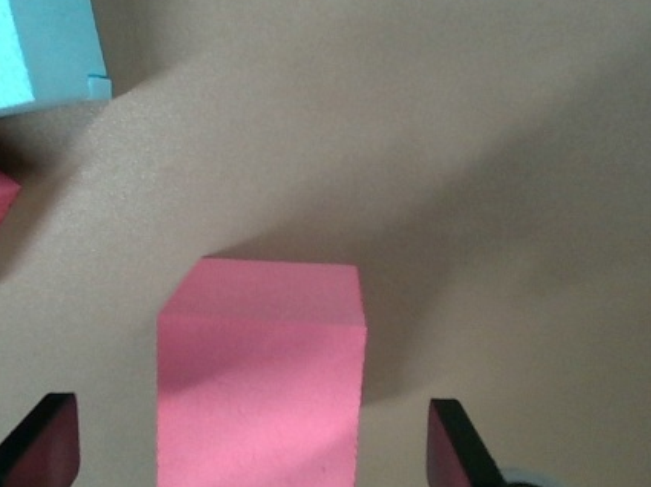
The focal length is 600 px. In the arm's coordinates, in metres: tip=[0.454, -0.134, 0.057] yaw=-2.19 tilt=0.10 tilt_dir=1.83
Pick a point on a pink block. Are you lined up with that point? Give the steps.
Pink block: at (261, 339)
Going straight down, the gripper lands at: (257, 414)
Gap right in the image ≈ 0.002 m
Gap up in the image ≈ 0.023 m
Image right, in the arm's axes = (cos(yaw), sin(yaw)) = (cos(-2.19), sin(-2.19)) = (-0.580, -0.814)
Image up, in the arm's axes = (-sin(yaw), cos(yaw)) = (0.814, -0.580)
Move = gap right × image right + gap up × image up = 0.002 × (-0.580, -0.814) + 0.023 × (0.814, -0.580) = (0.018, -0.015) m
Goal = tip + move = (0.454, -0.134) + (0.018, -0.015) = (0.472, -0.149) m
Length of the move = √(0.018² + (-0.015)²) = 0.023 m
Lined up (within 0.02 m)? 0.023 ≥ 0.02, so no
